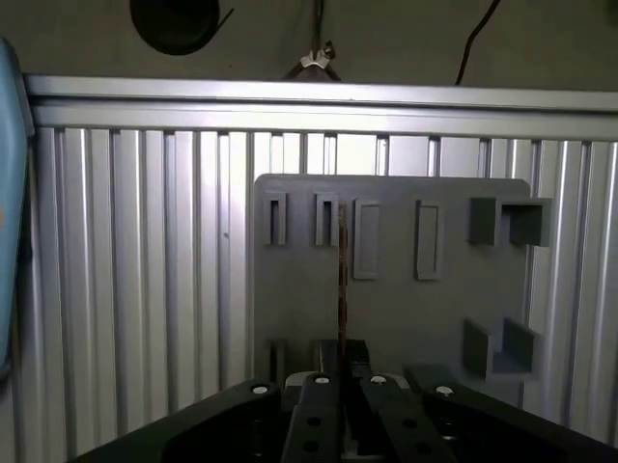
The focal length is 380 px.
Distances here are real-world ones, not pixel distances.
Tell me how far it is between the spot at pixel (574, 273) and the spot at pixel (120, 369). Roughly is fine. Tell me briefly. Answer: Roughly 36 centimetres.
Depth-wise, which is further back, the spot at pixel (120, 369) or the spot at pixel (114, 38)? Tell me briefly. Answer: The spot at pixel (114, 38) is the farther one.
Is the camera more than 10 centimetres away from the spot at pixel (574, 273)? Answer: yep
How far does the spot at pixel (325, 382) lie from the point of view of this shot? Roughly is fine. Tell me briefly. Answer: 12 centimetres, roughly.
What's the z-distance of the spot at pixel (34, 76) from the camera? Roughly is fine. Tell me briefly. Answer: It's about 27 centimetres away.
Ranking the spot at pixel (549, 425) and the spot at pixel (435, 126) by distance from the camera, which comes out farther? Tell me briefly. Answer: The spot at pixel (435, 126), it's more distant.
